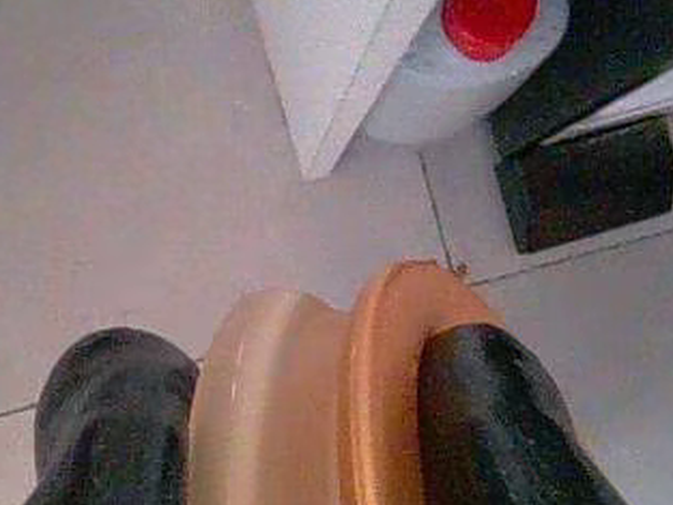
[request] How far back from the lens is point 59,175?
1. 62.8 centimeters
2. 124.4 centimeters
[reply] 1
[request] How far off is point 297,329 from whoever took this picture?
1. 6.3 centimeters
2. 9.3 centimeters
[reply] 2
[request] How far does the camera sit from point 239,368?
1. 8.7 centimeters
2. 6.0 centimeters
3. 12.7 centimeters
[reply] 1
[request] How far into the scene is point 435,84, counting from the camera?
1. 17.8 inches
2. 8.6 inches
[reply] 1
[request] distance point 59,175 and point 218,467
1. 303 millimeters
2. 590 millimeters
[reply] 2
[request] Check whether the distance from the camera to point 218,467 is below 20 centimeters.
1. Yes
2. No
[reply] 1
